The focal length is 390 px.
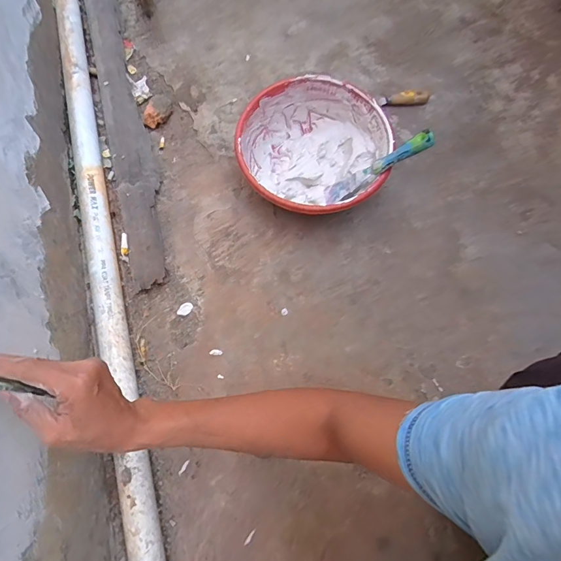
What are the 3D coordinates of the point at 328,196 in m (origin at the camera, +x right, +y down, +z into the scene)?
(0.084, -0.149, 0.690)

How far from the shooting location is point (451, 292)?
0.675 metres

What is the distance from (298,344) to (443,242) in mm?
312

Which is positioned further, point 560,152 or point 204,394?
point 560,152

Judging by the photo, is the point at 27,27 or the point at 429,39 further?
the point at 429,39

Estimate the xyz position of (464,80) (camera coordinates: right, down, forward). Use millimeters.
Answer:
(370, -405, 806)

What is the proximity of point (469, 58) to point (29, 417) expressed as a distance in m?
0.977

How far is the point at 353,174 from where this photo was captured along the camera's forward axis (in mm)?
670

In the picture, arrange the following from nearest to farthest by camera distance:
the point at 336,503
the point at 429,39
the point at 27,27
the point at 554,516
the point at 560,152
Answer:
the point at 554,516
the point at 336,503
the point at 27,27
the point at 560,152
the point at 429,39

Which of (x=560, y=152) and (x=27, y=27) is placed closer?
(x=27, y=27)

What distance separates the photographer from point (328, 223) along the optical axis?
70.9 centimetres

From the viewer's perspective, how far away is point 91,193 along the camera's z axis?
0.645 meters

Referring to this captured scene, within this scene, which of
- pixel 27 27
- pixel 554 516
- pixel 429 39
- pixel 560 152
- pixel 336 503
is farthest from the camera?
pixel 429 39

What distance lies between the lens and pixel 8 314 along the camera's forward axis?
0.415 m

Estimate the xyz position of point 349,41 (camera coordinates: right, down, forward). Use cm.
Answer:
(14.4, -50.9, 83.1)

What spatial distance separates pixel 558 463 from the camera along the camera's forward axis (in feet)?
0.651

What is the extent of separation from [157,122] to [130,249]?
0.276m

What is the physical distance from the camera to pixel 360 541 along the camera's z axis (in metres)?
0.573

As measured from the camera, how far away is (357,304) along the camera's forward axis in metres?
0.670

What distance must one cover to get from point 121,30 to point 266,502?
3.170 ft

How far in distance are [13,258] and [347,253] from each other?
50.2cm

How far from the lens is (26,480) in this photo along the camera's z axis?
388mm

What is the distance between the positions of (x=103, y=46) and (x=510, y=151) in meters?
0.844
